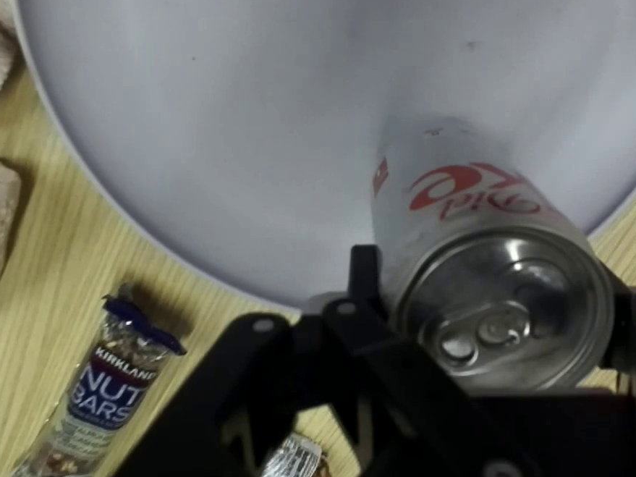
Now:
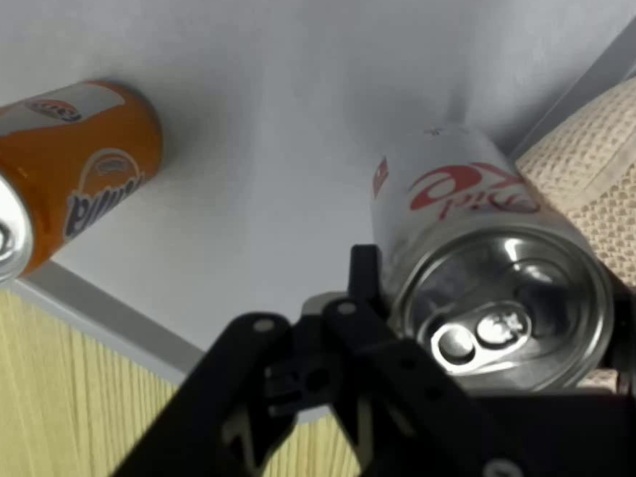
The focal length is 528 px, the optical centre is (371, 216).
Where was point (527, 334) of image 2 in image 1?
moved
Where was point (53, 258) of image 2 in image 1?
out of view
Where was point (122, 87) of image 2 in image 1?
out of view
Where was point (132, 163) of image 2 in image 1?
out of view
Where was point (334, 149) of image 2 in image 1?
out of view
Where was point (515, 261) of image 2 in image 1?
moved
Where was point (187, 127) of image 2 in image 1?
out of view
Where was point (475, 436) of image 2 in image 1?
on the gripper
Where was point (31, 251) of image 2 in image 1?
out of view
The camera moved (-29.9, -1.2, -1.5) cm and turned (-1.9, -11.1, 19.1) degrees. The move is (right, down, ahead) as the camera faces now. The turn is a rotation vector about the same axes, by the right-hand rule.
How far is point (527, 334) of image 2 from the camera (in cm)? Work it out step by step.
In image 1: it moved, so can't triangulate
Depth by eye ≈ 13.5 cm
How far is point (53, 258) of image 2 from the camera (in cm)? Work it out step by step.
In image 1: out of view, so can't triangulate
Depth by eye ≈ 30.2 cm
